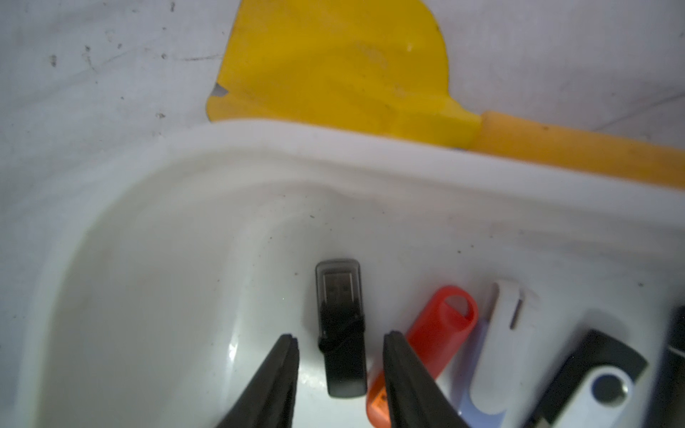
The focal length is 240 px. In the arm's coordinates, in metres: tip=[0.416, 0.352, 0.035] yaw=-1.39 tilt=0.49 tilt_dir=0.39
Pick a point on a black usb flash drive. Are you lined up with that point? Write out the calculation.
Black usb flash drive: at (341, 315)
Where the gripper would land: (341, 341)
Error right in the picture ≈ 0.000 m
Error up in the picture ≈ 0.010 m
Picture right, in the arm's axes = (cos(yaw), sin(yaw)) = (cos(-1.39), sin(-1.39)) = (0.180, -0.984)
Picture up, in the arm's axes = (-sin(yaw), cos(yaw)) = (0.984, 0.180)
Move = error right × picture right + error up × picture up = 0.000 × (0.180, -0.984) + 0.010 × (0.984, 0.180) = (0.010, 0.002) m
New position = tip + move = (0.416, 0.352) + (0.010, 0.002) = (0.426, 0.354) m
Distance to move = √(0.010² + 0.002²) = 0.010 m
Lined up (within 0.02 m)? 0.010 < 0.02, so yes
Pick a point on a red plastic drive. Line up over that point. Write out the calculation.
Red plastic drive: at (441, 321)
Where the gripper would land: (341, 341)
Error right in the picture ≈ 0.039 m
Error up in the picture ≈ 0.010 m
Picture right, in the arm's axes = (cos(yaw), sin(yaw)) = (cos(-1.39), sin(-1.39)) = (0.180, -0.984)
Picture up, in the arm's axes = (-sin(yaw), cos(yaw)) = (0.984, 0.180)
Move = error right × picture right + error up × picture up = 0.039 × (0.180, -0.984) + 0.010 × (0.984, 0.180) = (0.017, -0.037) m
New position = tip + move = (0.416, 0.352) + (0.017, -0.037) = (0.433, 0.315) m
Distance to move = √(0.017² + (-0.037)²) = 0.041 m
Already lined up (within 0.02 m)? 0.041 ≥ 0.02, so no
